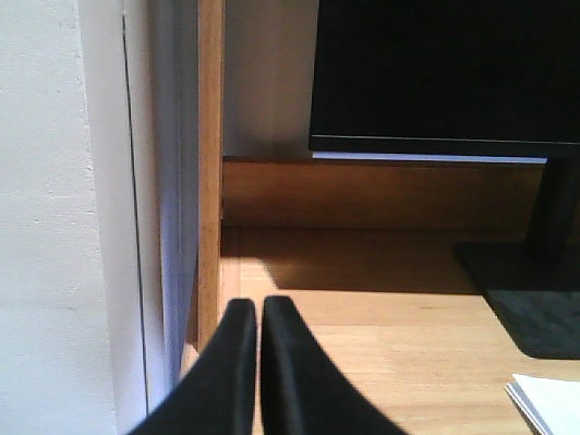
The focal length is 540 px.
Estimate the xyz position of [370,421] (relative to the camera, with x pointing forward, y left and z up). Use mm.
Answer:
(74, -11, -27)

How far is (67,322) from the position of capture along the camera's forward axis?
368 millimetres

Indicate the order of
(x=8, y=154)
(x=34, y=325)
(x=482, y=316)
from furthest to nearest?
(x=482, y=316)
(x=34, y=325)
(x=8, y=154)

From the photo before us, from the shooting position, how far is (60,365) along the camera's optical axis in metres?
0.384

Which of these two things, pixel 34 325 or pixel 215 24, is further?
pixel 34 325

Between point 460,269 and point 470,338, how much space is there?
0.113 metres

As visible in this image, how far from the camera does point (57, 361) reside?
381mm

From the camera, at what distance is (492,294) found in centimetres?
51.7

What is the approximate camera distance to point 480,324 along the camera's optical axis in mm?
486

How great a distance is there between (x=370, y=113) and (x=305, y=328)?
0.330 metres

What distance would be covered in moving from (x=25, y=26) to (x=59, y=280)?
0.531ft

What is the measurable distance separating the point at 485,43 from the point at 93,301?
331 mm

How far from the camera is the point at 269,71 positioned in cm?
58.5

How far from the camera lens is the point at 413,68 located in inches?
15.68

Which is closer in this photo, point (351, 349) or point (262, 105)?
point (351, 349)

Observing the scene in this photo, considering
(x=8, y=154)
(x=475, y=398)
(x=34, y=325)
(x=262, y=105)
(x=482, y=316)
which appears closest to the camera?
(x=8, y=154)

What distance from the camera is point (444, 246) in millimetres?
608

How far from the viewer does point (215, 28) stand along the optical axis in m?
0.315

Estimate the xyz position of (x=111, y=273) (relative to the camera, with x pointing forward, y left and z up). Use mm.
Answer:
(357, 120, -38)

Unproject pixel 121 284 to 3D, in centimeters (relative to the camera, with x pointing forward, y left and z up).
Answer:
(36.2, 11.5, -4.6)

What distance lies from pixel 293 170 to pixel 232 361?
1.694 feet

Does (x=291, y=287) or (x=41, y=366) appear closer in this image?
(x=41, y=366)

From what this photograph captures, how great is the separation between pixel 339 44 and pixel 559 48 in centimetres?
15.8
